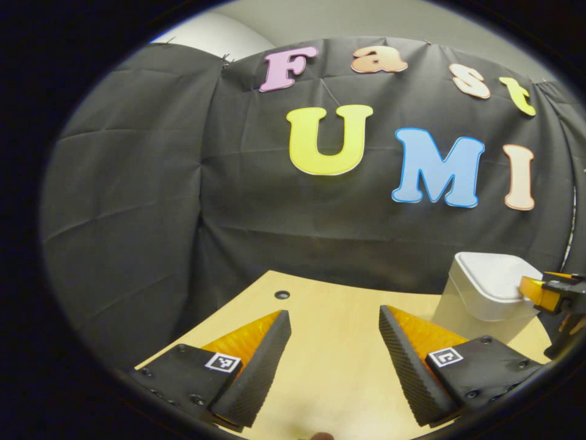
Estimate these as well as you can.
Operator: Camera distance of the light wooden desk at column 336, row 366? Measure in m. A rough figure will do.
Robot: 0.32
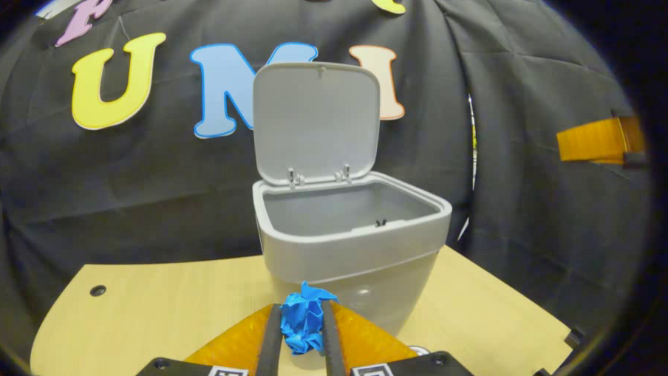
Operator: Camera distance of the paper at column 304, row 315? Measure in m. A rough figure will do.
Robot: 0.11
